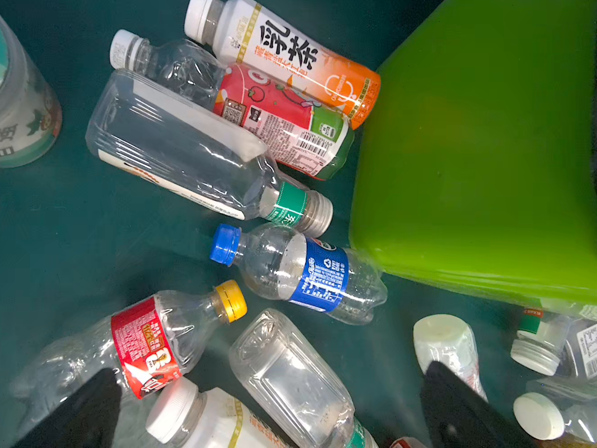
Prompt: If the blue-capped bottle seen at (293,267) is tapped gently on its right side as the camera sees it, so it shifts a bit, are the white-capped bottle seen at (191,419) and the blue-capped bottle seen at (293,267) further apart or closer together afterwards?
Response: closer together

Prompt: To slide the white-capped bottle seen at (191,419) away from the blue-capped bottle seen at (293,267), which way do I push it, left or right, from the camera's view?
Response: left

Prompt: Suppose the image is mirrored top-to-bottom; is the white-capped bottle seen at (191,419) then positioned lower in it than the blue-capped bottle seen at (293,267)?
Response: no

